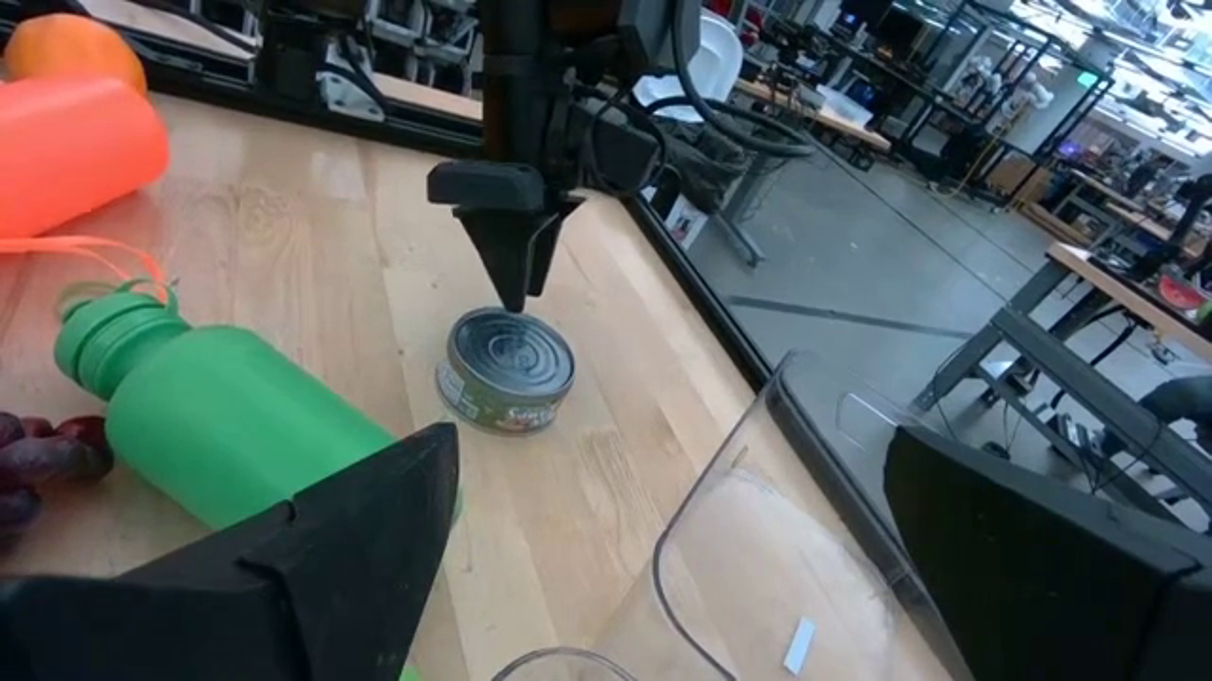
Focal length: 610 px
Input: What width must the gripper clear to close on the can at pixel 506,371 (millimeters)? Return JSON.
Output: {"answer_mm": 77}
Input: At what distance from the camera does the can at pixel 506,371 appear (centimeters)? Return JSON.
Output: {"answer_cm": 37.3}
